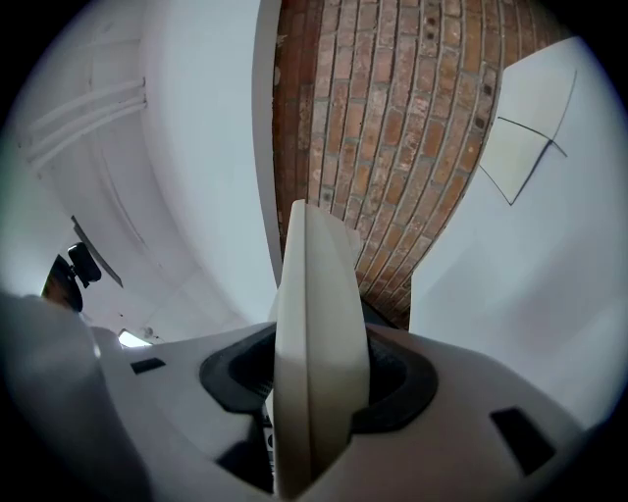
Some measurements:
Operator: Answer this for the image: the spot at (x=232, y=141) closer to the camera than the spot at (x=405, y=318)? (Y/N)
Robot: Y
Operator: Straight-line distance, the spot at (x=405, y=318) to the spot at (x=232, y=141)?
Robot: Just about 1.248 meters.
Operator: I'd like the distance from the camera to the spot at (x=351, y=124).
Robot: Around 0.366 meters.
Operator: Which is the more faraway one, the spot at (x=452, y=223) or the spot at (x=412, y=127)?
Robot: The spot at (x=452, y=223) is farther.
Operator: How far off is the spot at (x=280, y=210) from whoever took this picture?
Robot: Somewhere near 0.724 meters.
